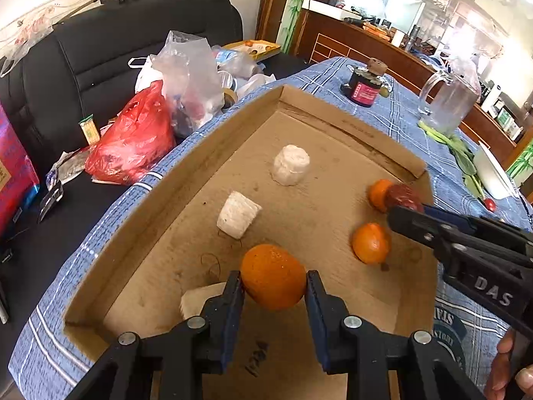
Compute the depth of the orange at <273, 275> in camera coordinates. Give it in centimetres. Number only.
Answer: 10.6
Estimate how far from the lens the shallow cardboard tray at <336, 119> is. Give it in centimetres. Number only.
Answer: 24.9
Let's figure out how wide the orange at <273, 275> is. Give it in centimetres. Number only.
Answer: 3.5
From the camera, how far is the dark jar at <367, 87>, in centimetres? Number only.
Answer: 33.6
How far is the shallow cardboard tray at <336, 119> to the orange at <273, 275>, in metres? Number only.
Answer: 0.213
